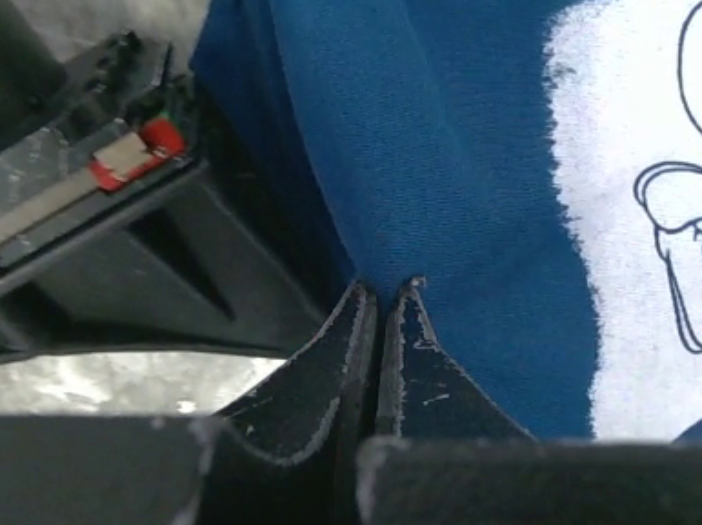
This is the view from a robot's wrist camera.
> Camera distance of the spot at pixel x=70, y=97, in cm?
15.3
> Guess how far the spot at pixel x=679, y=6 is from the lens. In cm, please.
17.3
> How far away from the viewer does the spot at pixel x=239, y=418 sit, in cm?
8.1
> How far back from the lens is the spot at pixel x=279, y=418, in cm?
8.1
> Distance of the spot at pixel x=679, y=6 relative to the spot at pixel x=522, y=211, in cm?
6.8
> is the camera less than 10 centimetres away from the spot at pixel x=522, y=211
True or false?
false
